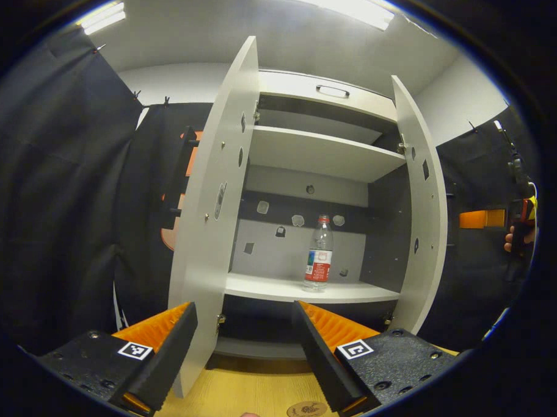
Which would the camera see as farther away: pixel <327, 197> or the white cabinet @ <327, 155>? Pixel <327, 197>
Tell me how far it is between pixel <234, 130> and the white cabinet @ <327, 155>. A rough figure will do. 40 cm
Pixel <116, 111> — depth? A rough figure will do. 63 cm
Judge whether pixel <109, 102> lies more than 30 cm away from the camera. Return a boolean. True
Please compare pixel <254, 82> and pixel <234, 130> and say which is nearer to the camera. Pixel <234, 130>
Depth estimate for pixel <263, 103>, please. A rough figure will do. 56 cm
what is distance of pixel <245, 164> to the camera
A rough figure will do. 42 cm
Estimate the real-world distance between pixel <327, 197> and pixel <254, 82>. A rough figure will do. 52 cm
